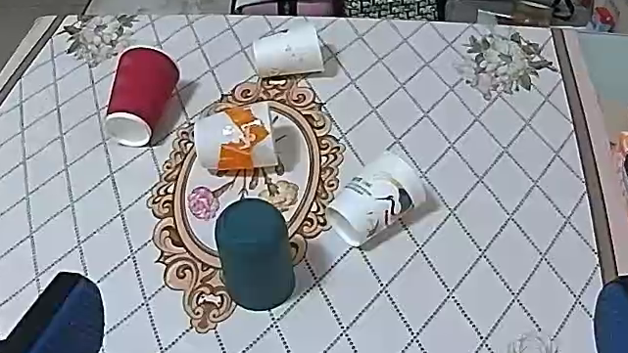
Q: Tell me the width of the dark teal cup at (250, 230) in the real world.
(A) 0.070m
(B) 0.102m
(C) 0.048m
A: (A)
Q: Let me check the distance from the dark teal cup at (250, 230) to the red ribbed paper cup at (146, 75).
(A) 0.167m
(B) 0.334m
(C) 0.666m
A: (B)
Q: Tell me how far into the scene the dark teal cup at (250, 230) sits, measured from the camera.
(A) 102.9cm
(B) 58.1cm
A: (B)
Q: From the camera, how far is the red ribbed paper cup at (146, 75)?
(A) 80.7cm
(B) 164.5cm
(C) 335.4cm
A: (A)
